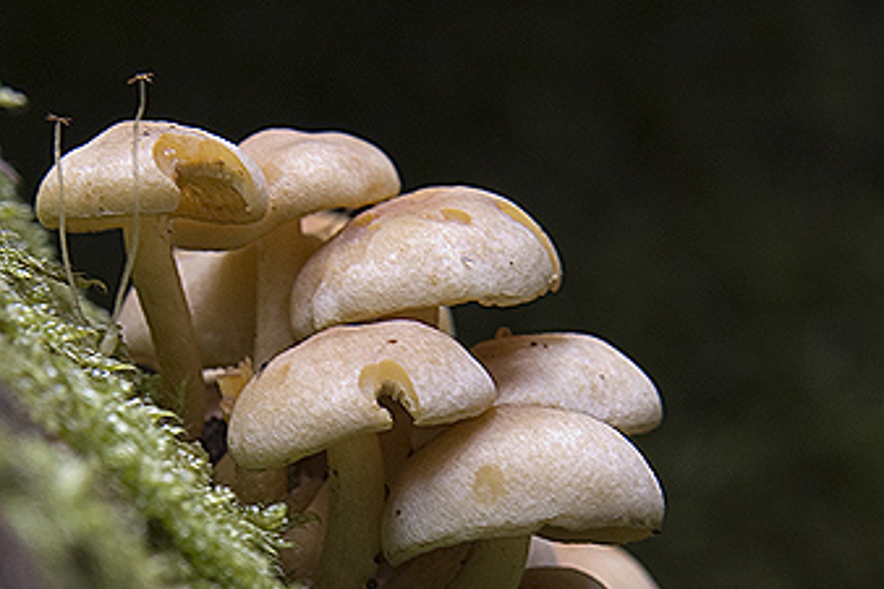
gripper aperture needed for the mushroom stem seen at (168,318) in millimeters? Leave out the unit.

5

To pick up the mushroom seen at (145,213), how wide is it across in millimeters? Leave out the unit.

23

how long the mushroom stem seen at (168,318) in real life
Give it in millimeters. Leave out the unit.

25

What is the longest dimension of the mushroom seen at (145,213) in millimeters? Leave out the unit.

33

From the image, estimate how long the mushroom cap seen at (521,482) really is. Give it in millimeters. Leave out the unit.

26

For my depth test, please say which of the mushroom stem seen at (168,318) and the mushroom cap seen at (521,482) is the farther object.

mushroom stem

